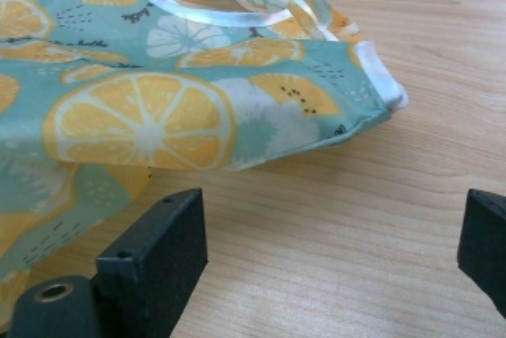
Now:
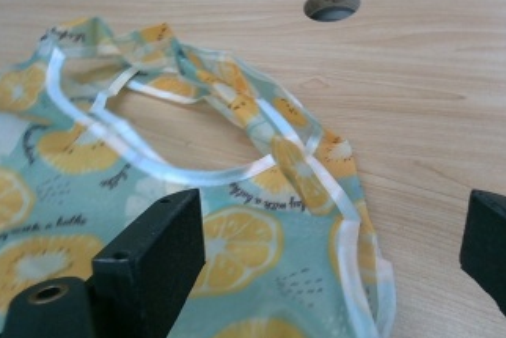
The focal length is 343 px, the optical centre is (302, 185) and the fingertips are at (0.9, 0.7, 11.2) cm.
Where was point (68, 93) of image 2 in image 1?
out of view
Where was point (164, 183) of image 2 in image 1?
[186, 20]
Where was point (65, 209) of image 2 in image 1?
[86, 35]
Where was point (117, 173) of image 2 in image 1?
[139, 10]
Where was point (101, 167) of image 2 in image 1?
[123, 3]
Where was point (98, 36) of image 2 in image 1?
out of view
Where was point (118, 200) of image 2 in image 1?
[140, 32]
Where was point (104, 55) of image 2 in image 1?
out of view
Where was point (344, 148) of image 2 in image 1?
[352, 28]
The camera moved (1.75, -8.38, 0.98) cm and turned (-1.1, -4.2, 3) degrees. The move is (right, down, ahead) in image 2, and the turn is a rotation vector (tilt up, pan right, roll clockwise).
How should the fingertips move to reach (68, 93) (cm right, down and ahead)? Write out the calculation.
Match in image 1: out of view, so can't triangulate
Depth ≈ 22.4 cm
Right of the camera ≈ -15.5 cm
Down from the camera ≈ -6.1 cm
Offset = (right, down, depth) − fingertips = (-15.5, -6.1, 22.4) − (0.9, 0.7, 11.2) = (-16.4, -6.8, 11.2) cm
Would closing now pinch that exact spot? no
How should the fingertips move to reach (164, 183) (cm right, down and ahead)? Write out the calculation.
Match in image 1: (186, 20)
Lens distortion: small
Corrected for the turn = (186, 20) rotated by (1.1, 4.2, -3) degrees = (204, 21)
Shift in y = 21 − 183 = -162 px
Pixels from centre = 21 − 185 = -164 px
Depth = (focal length × move down − pixels from centre × move ahead) / shift = (343 × (-8.38) − (-164) × 0.98) / (-162) = (-2874.34 − (-160.72)) / (-162) = -2713.62 / (-162) = 16.8 cm
Right of the camera = (x − centre x) × depth / focal length = (164 − 302) × 16.8 / 343 = -6.8 cm
Down from the camera = (y − centre y) × depth / focal length = (183 − 185) × 16.8 / 343 = -0.1 cm
Offset = (right, down, depth) − fingertips = (-6.8, -0.1, 16.8) − (0.9, 0.7, 11.2) = (-7.7, -0.8, 5.6) cm
Would closing now pinch that exact spot? no
